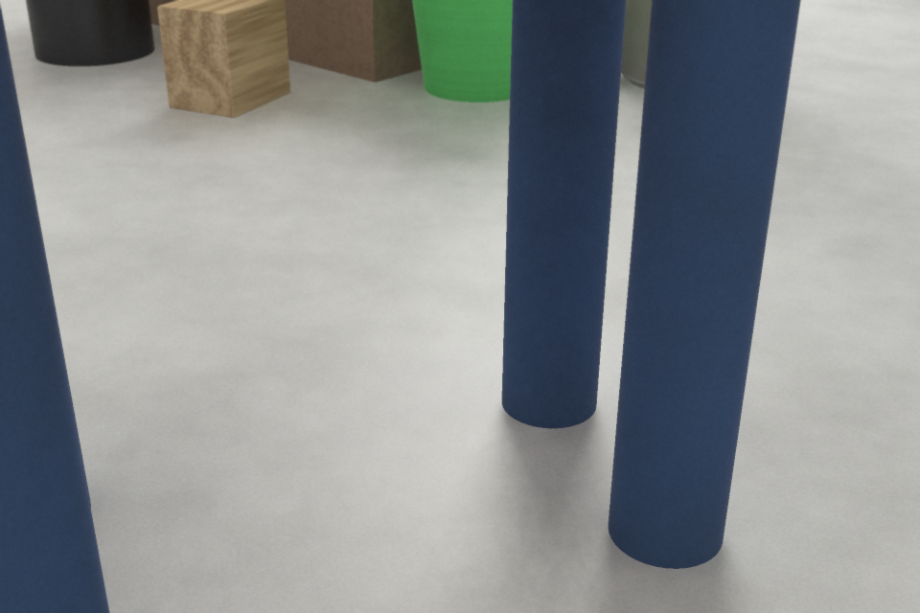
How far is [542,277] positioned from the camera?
0.289m

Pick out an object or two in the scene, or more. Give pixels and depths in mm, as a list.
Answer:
- block (224, 55): 555 mm

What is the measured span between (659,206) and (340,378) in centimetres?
14.3

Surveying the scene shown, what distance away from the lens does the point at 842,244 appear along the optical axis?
428 mm

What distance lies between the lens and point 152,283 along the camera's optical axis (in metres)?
0.393

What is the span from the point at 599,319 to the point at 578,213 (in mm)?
36

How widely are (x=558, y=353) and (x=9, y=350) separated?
15.9 cm

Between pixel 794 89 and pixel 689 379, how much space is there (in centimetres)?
43.9

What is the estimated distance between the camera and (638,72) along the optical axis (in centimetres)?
61.9

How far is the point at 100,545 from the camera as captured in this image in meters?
0.263

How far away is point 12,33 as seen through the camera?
73.8cm

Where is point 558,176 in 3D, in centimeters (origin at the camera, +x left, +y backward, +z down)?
(-2.5, -27.6, -3.3)

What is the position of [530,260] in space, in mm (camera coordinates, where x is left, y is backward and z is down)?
(-19, -289, -12)

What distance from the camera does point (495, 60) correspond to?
586mm

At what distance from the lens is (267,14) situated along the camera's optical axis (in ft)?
1.896

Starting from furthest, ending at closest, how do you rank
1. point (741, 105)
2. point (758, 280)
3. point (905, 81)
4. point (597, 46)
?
point (905, 81)
point (597, 46)
point (758, 280)
point (741, 105)

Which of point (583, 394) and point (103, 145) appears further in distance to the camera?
point (103, 145)

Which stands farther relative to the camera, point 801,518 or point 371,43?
point 371,43
